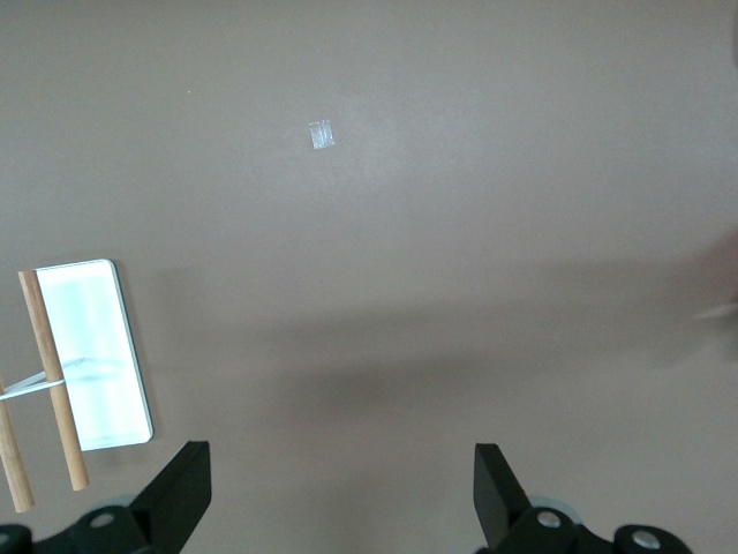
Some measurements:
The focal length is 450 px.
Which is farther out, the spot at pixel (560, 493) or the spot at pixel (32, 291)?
the spot at pixel (560, 493)
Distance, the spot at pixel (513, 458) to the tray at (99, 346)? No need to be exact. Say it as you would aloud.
twenty-two inches
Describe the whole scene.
A mostly bare, slightly shiny grey-brown surface fills the view, with a small piece of clear, shiny material near the top and soft shadows across the middle. At the left, two wooden rods joined by a thin white band lie by a bright, pale panel with rounded corners. Two black gripper fingers reach in from the bottom, and something dark and blurry shows at the right edge.
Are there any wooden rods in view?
Yes, there are wooden rods in view.
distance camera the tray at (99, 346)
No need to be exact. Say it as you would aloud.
twenty-two inches
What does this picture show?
It shows a plain grey-brown surface seen past two black gripper fingers, with a pale rounded panel and two wooden rods at the left.
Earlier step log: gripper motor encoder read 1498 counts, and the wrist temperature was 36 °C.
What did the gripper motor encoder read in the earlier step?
The gripper motor encoder read 1498 counts.
